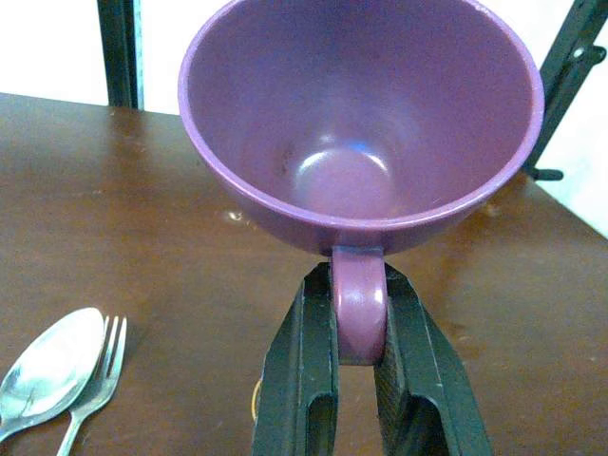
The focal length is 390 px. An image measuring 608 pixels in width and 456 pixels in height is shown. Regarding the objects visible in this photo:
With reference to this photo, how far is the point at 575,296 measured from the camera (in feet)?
1.23

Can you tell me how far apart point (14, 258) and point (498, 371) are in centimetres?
37.9

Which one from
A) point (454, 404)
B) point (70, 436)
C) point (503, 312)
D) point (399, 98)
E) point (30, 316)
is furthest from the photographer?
point (503, 312)

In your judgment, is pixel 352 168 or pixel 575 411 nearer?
pixel 352 168

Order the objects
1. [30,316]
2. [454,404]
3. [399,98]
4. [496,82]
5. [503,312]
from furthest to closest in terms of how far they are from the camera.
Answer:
[503,312]
[30,316]
[399,98]
[496,82]
[454,404]

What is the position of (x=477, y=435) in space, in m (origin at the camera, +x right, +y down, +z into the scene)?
(0.028, 0.034, 0.061)

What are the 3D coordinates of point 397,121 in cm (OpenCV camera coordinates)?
(3.7, -4.1, 15.3)

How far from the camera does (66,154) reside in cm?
44.4

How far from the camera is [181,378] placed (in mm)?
237

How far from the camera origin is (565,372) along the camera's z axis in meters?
0.30

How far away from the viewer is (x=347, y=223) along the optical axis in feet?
0.25

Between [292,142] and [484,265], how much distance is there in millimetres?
311

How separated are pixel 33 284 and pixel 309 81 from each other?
0.839 ft

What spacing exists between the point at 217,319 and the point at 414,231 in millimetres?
228

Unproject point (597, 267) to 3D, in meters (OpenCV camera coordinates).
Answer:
(0.323, 0.049, 0.422)

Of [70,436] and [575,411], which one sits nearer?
[70,436]

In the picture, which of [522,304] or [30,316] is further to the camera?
[522,304]

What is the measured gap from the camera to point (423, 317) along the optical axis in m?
0.08

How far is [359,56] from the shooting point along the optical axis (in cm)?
14.2

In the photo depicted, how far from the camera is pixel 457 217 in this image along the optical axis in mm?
79

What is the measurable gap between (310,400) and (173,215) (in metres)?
0.34

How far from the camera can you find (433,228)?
0.263 ft

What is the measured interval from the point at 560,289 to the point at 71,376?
16.52 inches
